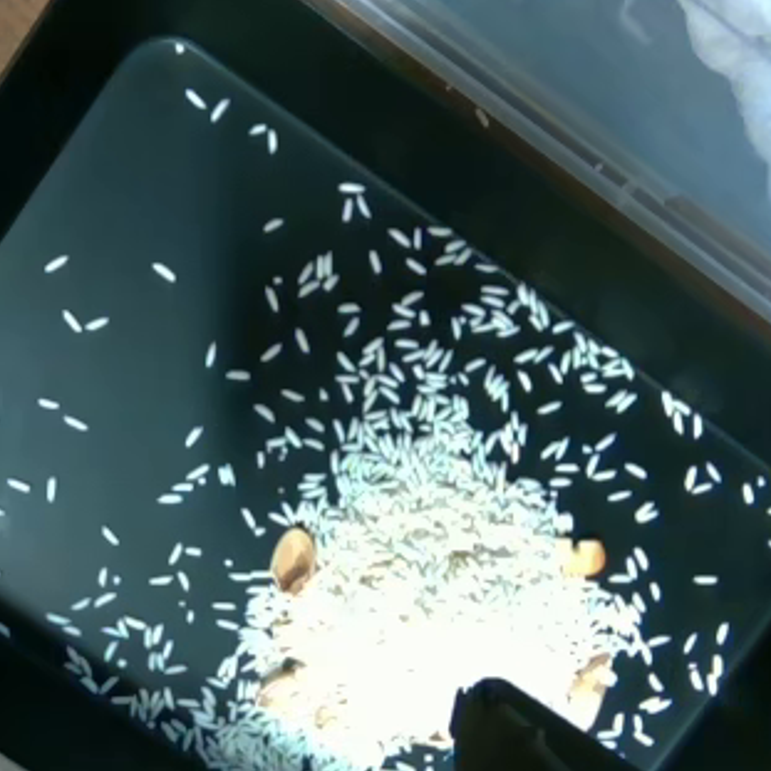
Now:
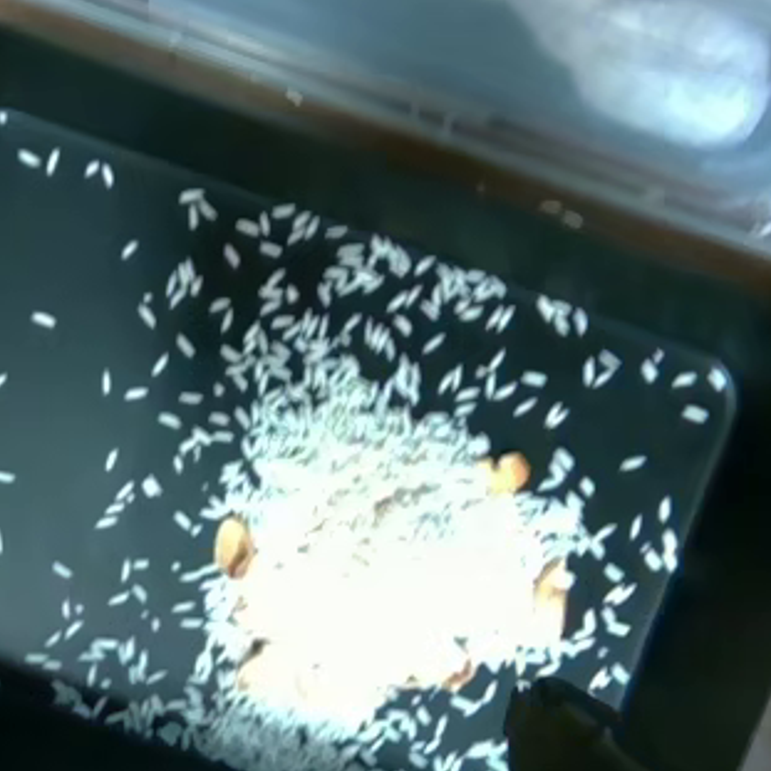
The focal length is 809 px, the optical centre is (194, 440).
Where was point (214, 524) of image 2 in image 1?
[280, 530]
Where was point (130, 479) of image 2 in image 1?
[206, 462]
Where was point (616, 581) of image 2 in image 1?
[655, 691]
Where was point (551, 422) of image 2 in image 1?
[639, 518]
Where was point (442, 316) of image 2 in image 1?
[565, 382]
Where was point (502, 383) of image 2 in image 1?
[603, 466]
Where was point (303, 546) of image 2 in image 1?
[367, 577]
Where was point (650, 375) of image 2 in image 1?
[748, 498]
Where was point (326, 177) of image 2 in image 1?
[493, 209]
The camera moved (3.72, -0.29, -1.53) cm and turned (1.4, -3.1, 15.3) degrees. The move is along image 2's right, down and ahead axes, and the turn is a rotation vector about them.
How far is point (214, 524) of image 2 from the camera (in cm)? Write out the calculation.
Same point in image 1: (280, 530)
Lens distortion: small
With the camera's turn undone = (280, 530) rotated by (-1.4, 3.1, -15.3) degrees = (348, 519)
Parallax in x = 348 − 214 = 134 px
Pixels from centre = 348 − 194 = 154 px
Depth = (focal length × move right − pixels from centre × move ahead) / parallax = (809 × 3.72 − 154 × (-1.53)) / 134 = (3009.48 − (-235.62)) / 134 = 3245.1 / 134 = 24.2 cm
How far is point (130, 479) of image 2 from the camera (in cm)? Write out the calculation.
Same point in image 1: (206, 462)
Lens distortion: small
With the camera's turn undone = (206, 462) rotated by (-1.4, 3.1, -15.3) degrees = (257, 472)
Parallax in x = 257 − 130 = 127 px
Pixels from centre = 257 − 194 = 63 px
Depth = (focal length × move right − pixels from centre × move ahead) / parallax = (809 × 3.72 − 63 × (-1.53)) / 127 = (3009.48 − (-96.39)) / 127 = 3105.87 / 127 = 24.5 cm
